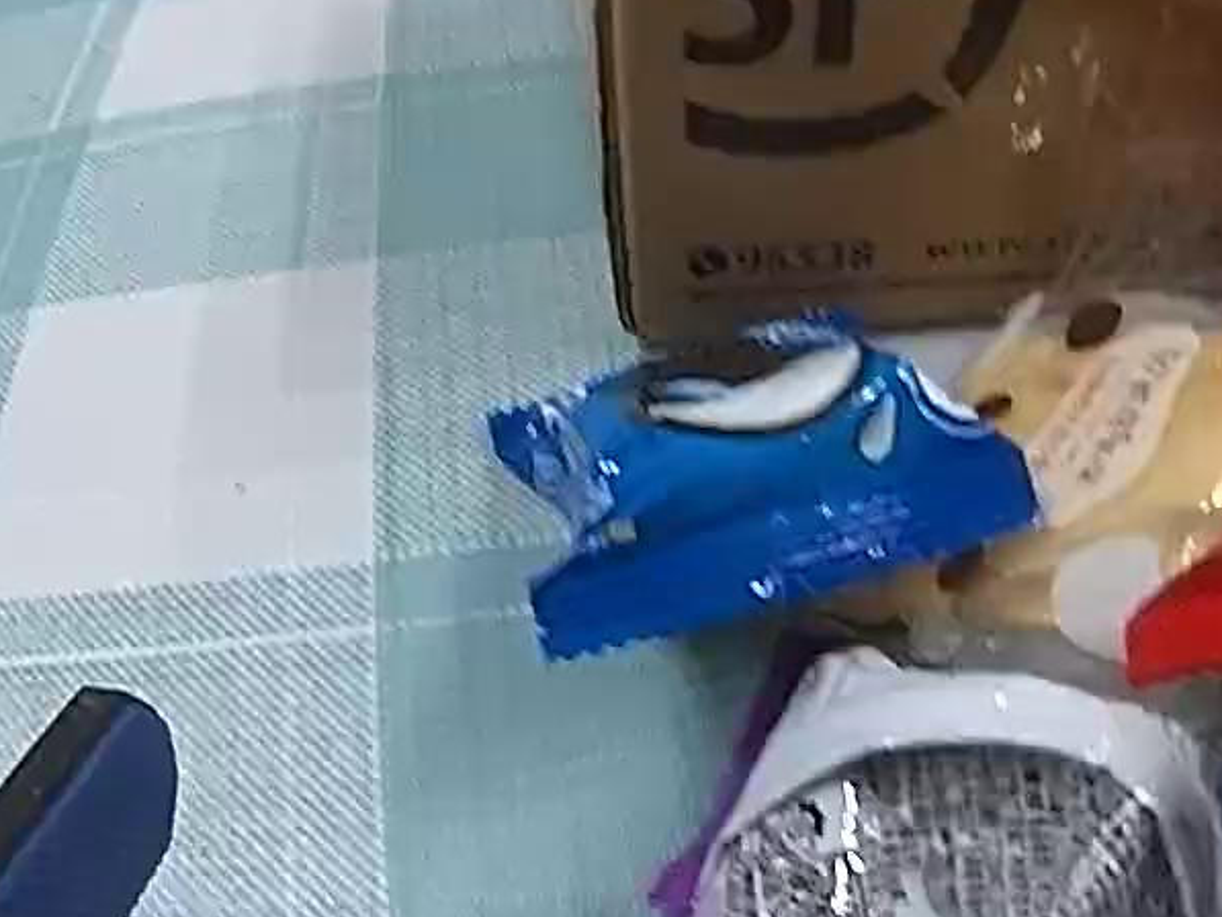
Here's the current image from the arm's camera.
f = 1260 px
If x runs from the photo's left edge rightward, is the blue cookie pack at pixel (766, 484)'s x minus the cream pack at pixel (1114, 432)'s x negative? Yes
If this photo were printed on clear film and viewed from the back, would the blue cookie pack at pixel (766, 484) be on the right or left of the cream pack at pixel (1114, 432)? Right
